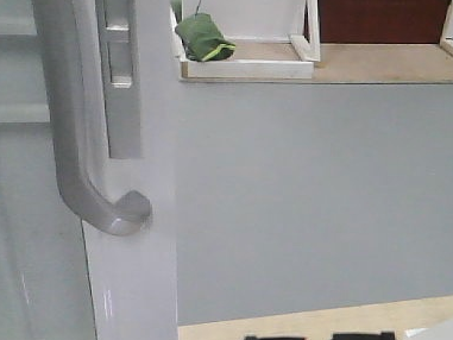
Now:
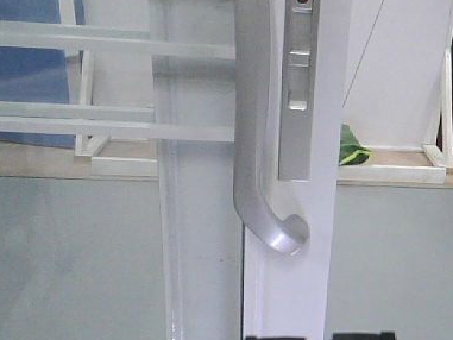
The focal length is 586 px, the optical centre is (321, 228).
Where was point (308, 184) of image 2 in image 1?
[144, 161]
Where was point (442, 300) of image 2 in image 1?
[311, 201]
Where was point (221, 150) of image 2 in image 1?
[40, 127]
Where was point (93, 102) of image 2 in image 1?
out of view
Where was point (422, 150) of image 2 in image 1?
[289, 41]
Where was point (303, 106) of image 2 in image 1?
[128, 82]
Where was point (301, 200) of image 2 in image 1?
[138, 176]
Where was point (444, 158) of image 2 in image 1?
[311, 50]
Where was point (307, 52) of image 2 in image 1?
[125, 28]
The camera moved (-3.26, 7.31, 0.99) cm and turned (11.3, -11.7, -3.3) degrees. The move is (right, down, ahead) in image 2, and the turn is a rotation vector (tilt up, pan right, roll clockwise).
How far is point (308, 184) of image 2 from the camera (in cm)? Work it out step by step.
In image 1: (144, 161)
Lens distortion: small
With the camera's turn undone = (144, 161) rotated by (-11.3, 11.7, 3.3) degrees = (270, 271)
Parallax in y = 271 - 184 = 87 px
Pixels from centre = 271 - 228 = 43 px
Depth = (focal length * move down - pixels from centre * move ahead) / parallax = (586 * 7.31 - 43 * 0.99) / 87 = (4283.66 - 42.57) / 87 = 4241.09 / 87 = 48.7 cm
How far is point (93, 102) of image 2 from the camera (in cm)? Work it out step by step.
In image 1: out of view, so can't triangulate
Estimated depth: about 47.2 cm
